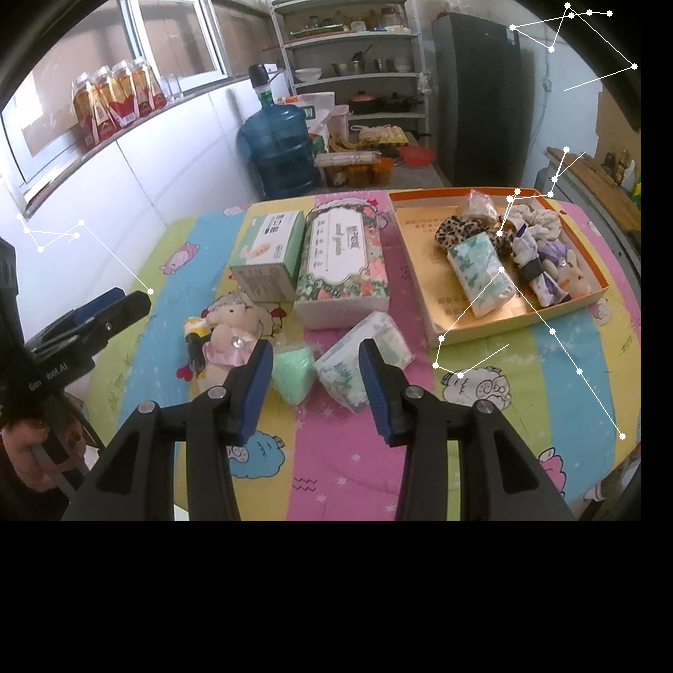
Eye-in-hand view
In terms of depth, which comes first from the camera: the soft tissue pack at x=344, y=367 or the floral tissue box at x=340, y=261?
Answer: The soft tissue pack, it seems.
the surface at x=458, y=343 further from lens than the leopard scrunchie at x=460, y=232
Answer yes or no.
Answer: no
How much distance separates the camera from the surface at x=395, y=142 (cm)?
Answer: Depth: 116.7 centimeters.
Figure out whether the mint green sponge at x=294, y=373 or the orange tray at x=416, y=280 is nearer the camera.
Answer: Pretty sure it's the mint green sponge.
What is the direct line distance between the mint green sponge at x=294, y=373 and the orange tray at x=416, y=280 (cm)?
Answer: Close to 14.7 centimeters.
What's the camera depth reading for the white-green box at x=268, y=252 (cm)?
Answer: Its depth is about 24.6 centimeters.
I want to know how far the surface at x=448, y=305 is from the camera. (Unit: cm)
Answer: 23.2 centimeters, roughly.
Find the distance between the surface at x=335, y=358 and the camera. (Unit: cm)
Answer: It's about 18.4 centimeters away.
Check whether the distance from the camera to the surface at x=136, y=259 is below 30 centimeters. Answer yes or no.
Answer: no
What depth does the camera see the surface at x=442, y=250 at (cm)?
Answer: Approximately 28.2 centimeters.
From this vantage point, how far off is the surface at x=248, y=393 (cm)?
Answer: 8.0 centimeters from the camera.
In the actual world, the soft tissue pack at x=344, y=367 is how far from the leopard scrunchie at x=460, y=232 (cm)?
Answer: That's roughly 21.9 centimeters.
